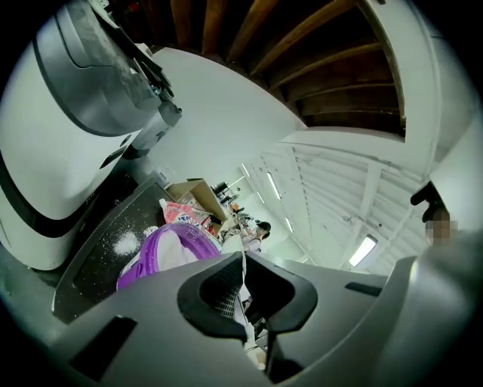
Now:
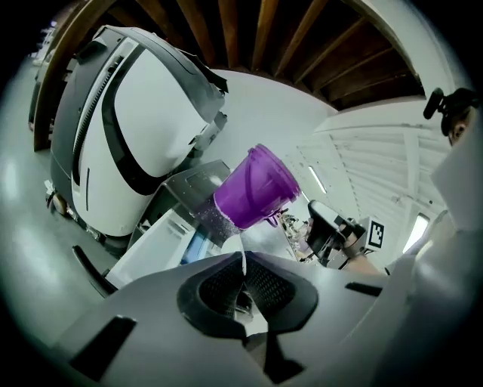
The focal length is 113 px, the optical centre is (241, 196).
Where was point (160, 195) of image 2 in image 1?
moved
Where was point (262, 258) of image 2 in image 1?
on the gripper
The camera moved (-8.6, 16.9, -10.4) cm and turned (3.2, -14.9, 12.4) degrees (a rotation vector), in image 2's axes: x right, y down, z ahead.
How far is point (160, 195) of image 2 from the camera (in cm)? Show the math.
Match in image 1: it moved, so can't triangulate
Depth ≈ 18.2 cm
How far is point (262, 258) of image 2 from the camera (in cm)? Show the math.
Match in image 1: it moves with the camera, so can't triangulate
Depth ≈ 9.2 cm
